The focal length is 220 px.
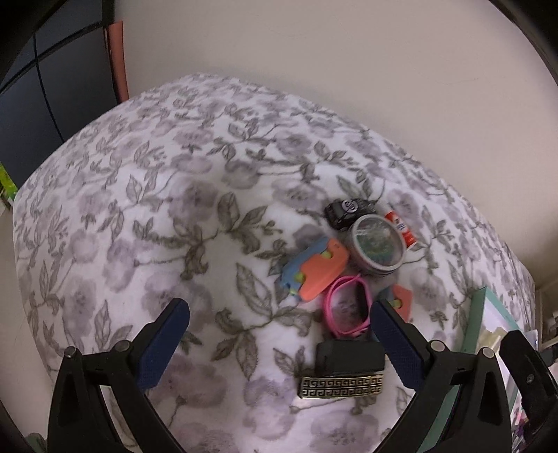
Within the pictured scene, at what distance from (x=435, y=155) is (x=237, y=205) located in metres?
0.43

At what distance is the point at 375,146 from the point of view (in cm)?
35.9

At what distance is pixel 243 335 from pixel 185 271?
0.08 metres

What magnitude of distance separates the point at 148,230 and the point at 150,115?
1.060 ft

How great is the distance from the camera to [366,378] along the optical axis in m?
0.15

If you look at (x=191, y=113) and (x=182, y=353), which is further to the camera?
(x=191, y=113)

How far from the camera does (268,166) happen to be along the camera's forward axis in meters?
0.29

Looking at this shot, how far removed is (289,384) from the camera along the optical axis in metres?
0.16

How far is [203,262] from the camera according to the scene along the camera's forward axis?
0.21 m

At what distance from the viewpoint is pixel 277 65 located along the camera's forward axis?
0.41 metres

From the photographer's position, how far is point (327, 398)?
0.501 ft

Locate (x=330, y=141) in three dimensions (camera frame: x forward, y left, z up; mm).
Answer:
(343, -92, 172)

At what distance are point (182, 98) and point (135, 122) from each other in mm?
132

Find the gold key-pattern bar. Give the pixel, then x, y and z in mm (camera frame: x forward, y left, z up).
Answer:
(342, 385), at (147, -55, -125)

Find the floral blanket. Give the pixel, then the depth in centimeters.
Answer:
[146,216], 22.4 centimeters

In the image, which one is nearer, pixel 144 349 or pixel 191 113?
pixel 144 349

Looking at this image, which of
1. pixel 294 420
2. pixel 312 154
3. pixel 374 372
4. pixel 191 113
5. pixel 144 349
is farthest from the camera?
pixel 191 113

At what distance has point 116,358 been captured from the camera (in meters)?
0.05

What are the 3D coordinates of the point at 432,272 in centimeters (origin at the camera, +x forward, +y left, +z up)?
(23.3, -21.0, -4.4)
